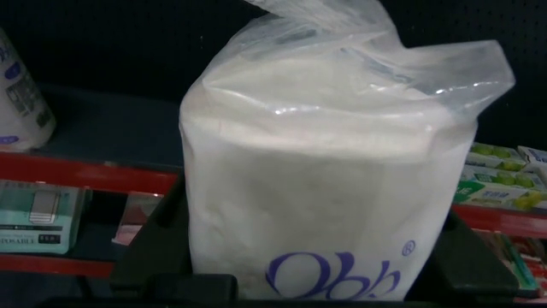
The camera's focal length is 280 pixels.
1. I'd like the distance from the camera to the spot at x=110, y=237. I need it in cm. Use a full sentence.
The spot at x=110, y=237 lies at roughly 71.7 cm from the camera.
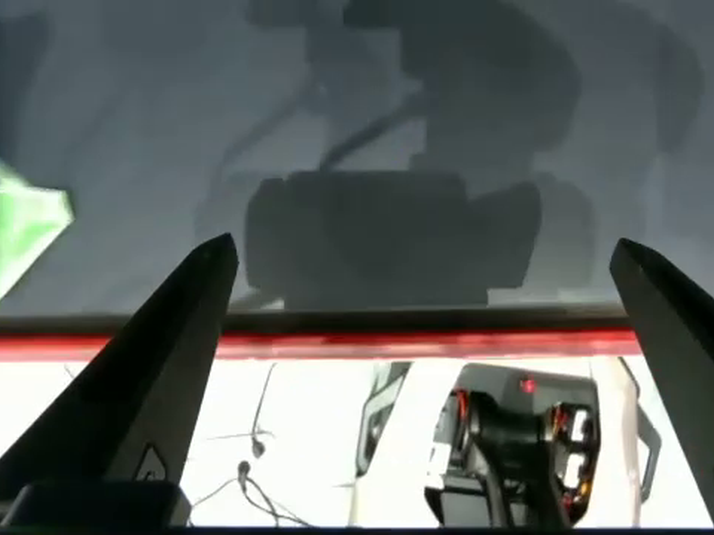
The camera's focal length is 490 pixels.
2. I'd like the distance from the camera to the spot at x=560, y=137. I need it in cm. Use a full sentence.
The spot at x=560, y=137 lies at roughly 16.2 cm from the camera.
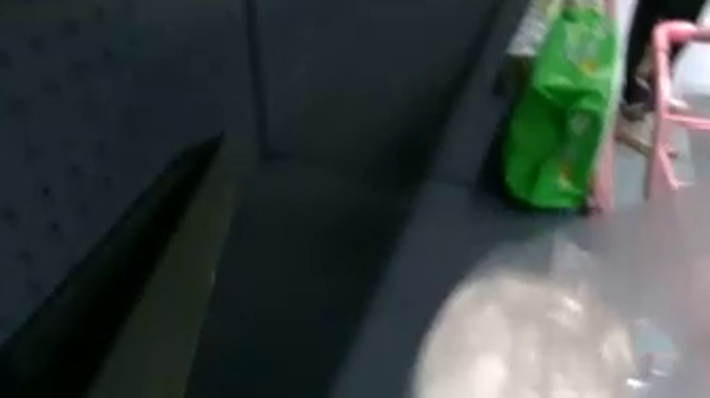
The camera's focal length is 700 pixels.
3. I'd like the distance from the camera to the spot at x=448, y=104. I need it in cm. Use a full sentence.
The spot at x=448, y=104 lies at roughly 71.8 cm from the camera.
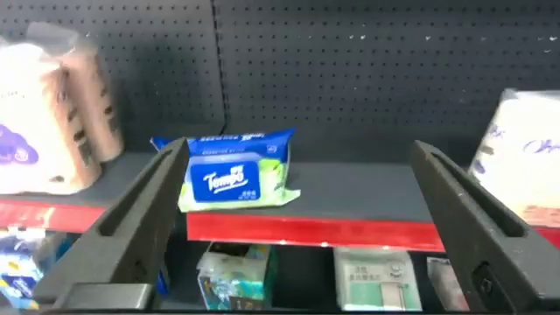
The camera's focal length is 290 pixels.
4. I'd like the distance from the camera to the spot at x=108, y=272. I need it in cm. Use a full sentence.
The spot at x=108, y=272 lies at roughly 6.9 cm from the camera.
